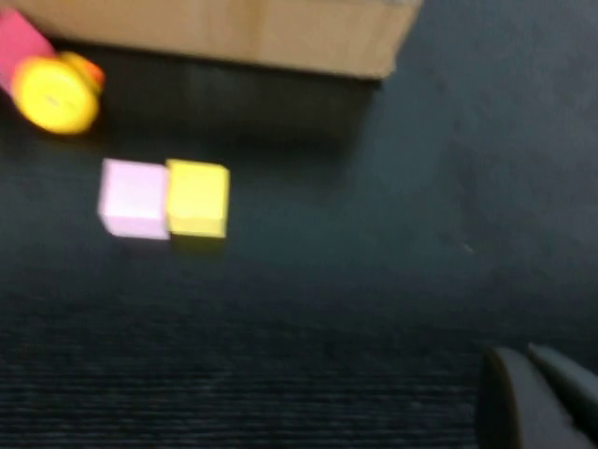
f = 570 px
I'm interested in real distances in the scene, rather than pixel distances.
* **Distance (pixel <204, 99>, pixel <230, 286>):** 14.6 cm
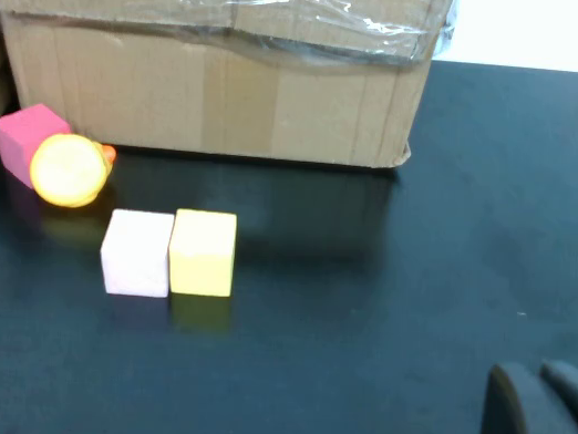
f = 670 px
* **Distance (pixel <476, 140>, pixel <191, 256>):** 29.2 cm
